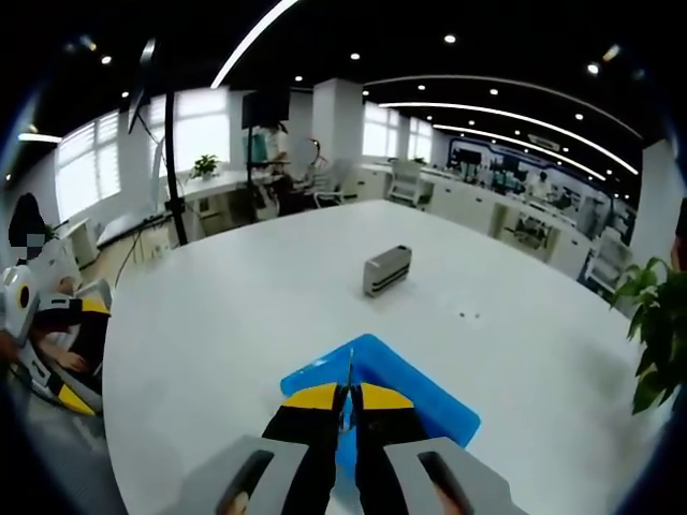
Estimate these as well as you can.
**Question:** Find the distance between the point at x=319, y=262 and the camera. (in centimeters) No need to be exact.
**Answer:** roughly 51 centimeters

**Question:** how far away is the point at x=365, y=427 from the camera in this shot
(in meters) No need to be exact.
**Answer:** roughly 0.07 meters

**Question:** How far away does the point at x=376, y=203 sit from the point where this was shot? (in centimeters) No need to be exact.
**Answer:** roughly 102 centimeters

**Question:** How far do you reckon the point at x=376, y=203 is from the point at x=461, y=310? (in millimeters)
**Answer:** roughly 765 millimeters

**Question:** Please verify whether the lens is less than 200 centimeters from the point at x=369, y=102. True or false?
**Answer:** false

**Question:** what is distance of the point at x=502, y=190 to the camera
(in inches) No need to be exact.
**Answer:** roughly 154 inches

